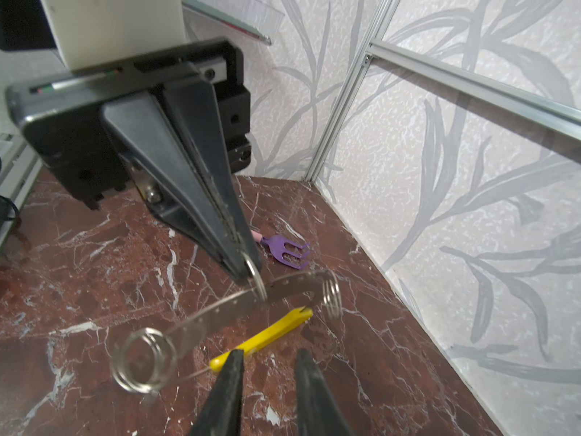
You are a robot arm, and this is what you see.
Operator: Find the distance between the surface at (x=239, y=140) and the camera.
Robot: 15.5 cm
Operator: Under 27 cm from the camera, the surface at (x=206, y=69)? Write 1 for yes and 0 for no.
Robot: 1
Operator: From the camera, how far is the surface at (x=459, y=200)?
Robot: 53.0 cm
